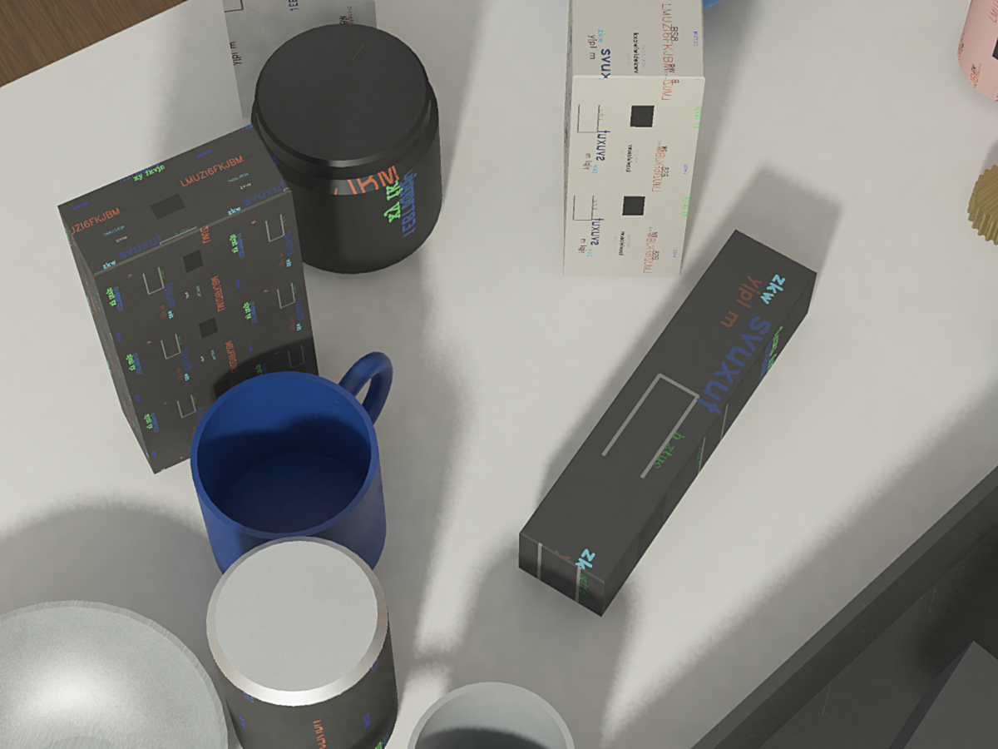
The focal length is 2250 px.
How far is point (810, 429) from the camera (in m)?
1.078
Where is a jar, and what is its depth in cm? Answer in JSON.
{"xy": [353, 145], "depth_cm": 104.0}
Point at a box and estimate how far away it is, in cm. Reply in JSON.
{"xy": [630, 134], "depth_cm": 101.1}
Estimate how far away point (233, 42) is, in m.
1.109
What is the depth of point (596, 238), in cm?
108.8
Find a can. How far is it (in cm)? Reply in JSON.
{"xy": [303, 647], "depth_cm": 90.7}
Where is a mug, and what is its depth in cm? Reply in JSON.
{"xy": [293, 462], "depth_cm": 106.6}
